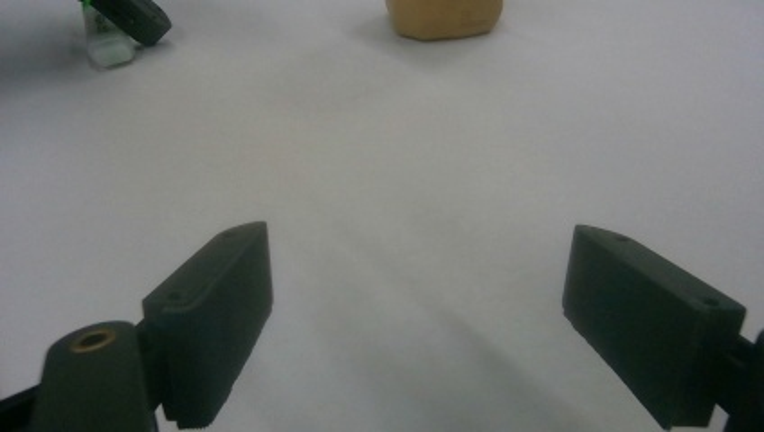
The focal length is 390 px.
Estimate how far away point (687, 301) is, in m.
0.065
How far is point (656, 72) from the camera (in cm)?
23.8
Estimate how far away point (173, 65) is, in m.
0.253
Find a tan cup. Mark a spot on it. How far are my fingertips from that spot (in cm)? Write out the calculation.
Where the fingertips would meet: at (412, 245), depth ≈ 11.2 cm
Tan cup: at (427, 20), depth ≈ 25.2 cm
Forward = object depth - fingertip depth = 25.2 - 11.2 = 14.0 cm
Right of the fingertips ≈ 2.2 cm
Down from the fingertips ≈ -13.6 cm
Distance = √(forward² + right² + down²) = √(14.0² + 2.2² + (-13.6)²) = 19.6 cm
